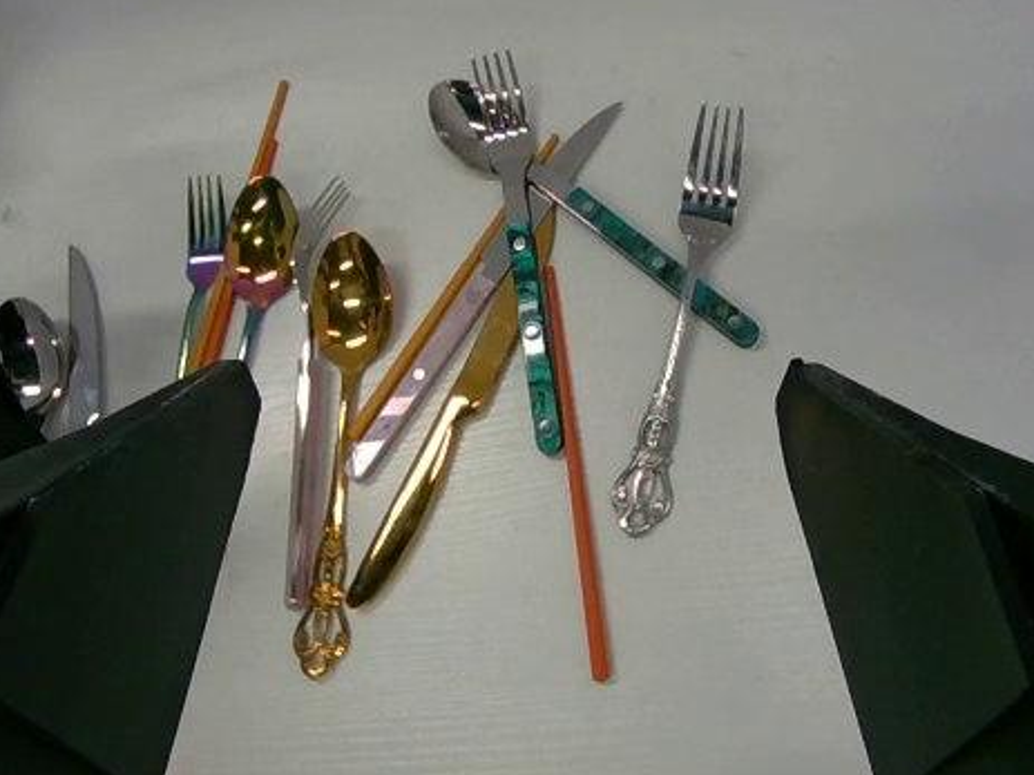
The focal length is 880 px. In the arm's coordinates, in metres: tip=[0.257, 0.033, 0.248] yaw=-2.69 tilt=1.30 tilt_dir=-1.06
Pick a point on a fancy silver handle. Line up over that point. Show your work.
Fancy silver handle: at (686, 307)
Going straight down, the gripper lands at: (634, 553)
Error right in the picture ≈ 0.030 m
Error up in the picture ≈ 0.108 m
Picture right, in the arm's axes = (cos(yaw), sin(yaw)) = (cos(-2.69), sin(-2.69)) = (-0.900, -0.436)
Picture up, in the arm's axes = (-sin(yaw), cos(yaw)) = (0.436, -0.900)
Move = error right × picture right + error up × picture up = 0.030 × (-0.900, -0.436) + 0.108 × (0.436, -0.900) = (0.020, -0.110) m
Target = tip + move = (0.257, 0.033) + (0.020, -0.110) = (0.277, -0.077) m
Length of the move = √(0.020² + (-0.110)²) = 0.112 m
Lined up already (within 0.02 m)? 0.112 ≥ 0.02, so no
